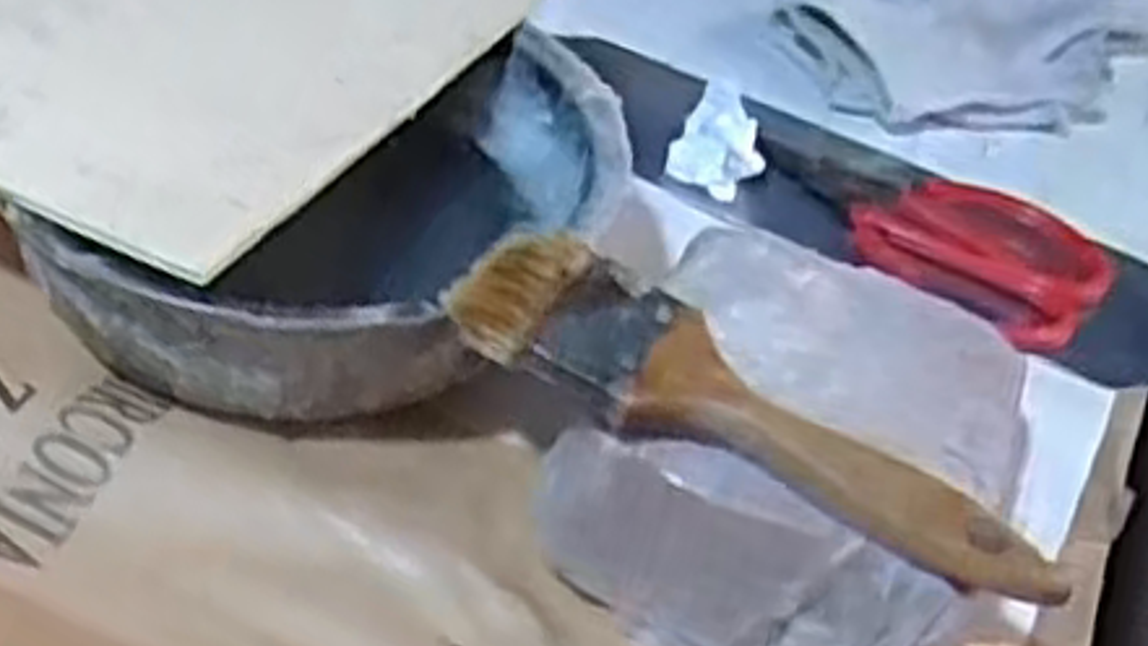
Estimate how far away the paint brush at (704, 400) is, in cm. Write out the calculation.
Opposite edges: (470, 266), (1070, 585)
Physical span parallel to the image plane ~ 18.7 cm
Apparent span = sqrt((1070 - 470)**2 + (585 - 266)**2) = 680 px
Focal length ~ 1530 px
Depth = focal length * physical span / apparent span = 1530 * 18.7 / 680 = 42.1 cm
